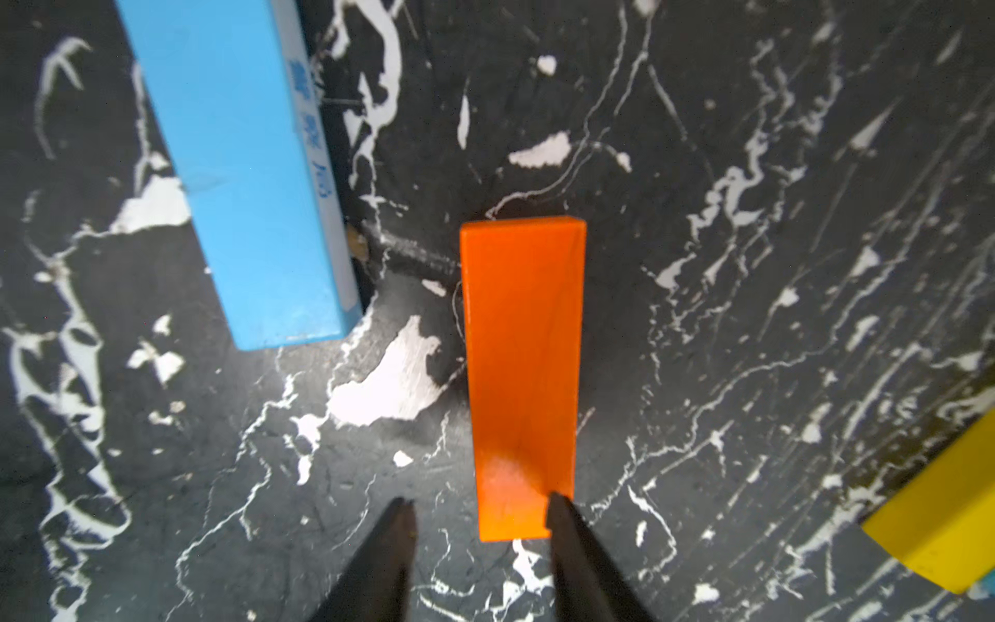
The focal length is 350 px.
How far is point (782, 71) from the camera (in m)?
0.08
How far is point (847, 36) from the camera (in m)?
0.08
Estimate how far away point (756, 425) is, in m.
0.11
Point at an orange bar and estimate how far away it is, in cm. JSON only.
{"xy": [523, 257], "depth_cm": 8.0}
